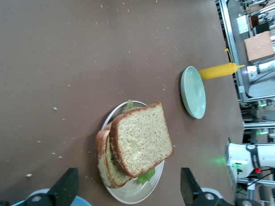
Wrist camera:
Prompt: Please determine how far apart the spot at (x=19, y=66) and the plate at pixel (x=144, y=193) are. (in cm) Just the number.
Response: 32.0

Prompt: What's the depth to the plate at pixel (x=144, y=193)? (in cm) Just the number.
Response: 35.8

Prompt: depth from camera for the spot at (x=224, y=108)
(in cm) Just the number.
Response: 105.2

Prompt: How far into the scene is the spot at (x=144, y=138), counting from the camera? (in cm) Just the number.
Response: 30.6

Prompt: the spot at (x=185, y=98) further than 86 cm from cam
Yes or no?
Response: no

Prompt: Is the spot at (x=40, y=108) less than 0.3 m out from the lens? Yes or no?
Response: yes

